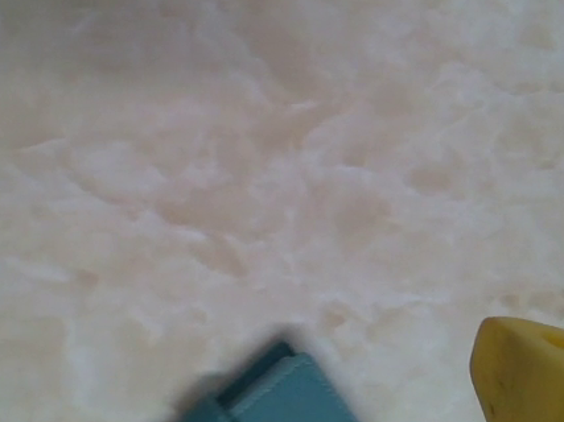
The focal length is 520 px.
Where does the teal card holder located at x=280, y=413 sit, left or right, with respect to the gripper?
To reach the teal card holder located at x=280, y=413, the hand has to go right.

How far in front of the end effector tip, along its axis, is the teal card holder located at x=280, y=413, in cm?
Looking down the gripper's axis, the fingertips are behind the teal card holder located at x=280, y=413 by 8.7 centimetres.

